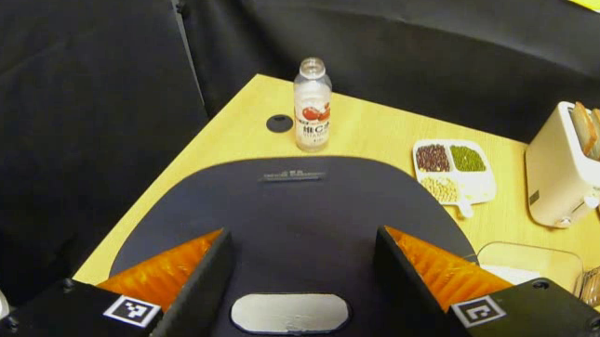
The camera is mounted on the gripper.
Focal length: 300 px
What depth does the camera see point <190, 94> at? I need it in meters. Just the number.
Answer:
0.922
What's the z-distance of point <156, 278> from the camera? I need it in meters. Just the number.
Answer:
0.101
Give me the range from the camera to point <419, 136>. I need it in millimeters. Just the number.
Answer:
535
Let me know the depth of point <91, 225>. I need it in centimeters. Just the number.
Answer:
82.8
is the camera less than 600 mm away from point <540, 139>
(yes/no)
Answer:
yes
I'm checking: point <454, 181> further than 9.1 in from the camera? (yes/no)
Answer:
yes
